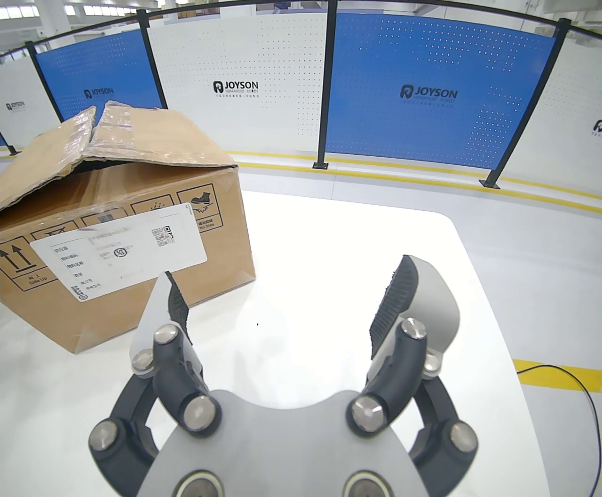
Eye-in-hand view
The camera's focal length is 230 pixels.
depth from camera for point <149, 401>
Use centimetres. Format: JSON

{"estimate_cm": 7.8}

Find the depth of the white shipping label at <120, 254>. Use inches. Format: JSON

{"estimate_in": 8.0}

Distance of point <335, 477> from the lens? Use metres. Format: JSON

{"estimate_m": 0.046}

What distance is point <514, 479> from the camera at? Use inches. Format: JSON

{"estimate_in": 6.2}

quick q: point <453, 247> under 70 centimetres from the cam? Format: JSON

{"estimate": true}

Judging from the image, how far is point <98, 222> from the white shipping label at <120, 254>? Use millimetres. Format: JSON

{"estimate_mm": 37}

